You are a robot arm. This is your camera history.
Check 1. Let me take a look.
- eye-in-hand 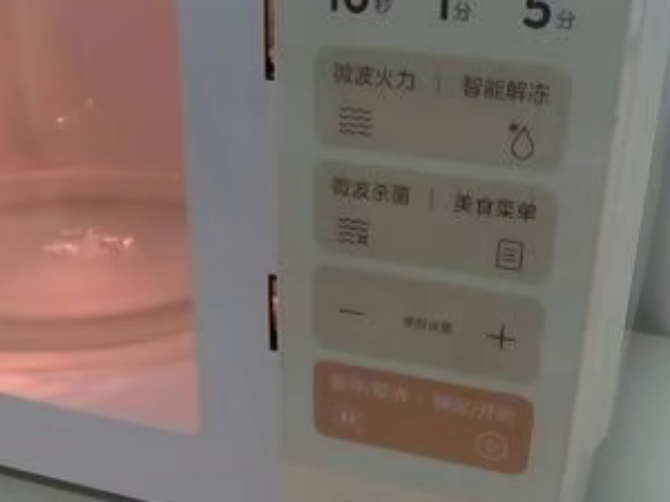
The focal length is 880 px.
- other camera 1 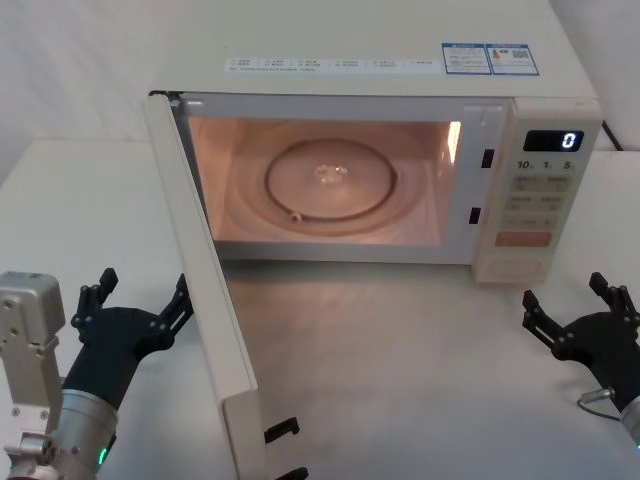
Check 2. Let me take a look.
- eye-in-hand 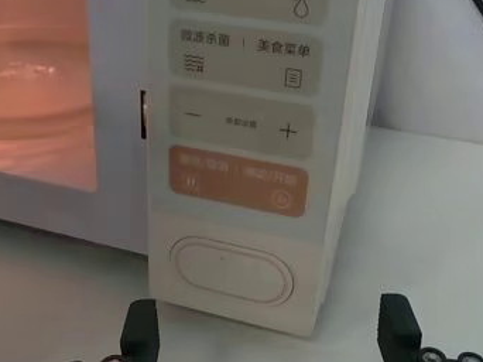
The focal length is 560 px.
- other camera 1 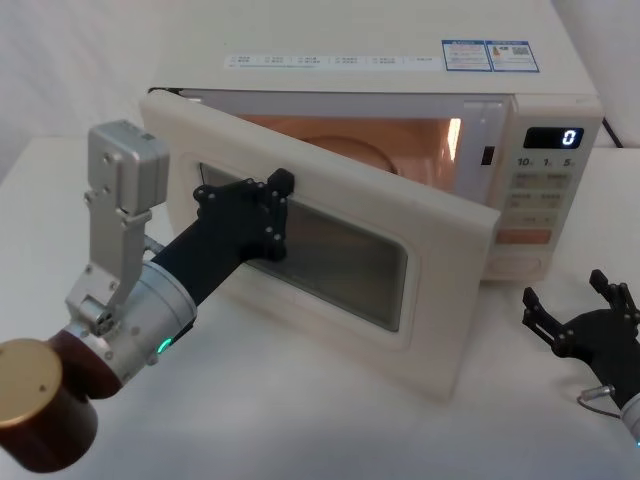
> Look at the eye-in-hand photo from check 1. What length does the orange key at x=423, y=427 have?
59 millimeters end to end.
